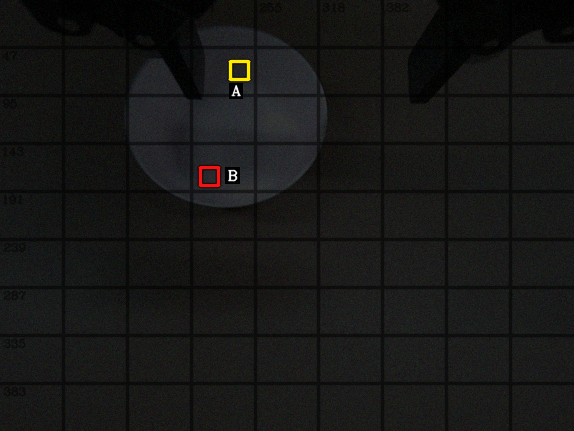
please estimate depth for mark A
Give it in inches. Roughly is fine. 10 inches
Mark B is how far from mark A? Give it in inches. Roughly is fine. 3 inches
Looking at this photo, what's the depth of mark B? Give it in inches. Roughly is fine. 9 inches
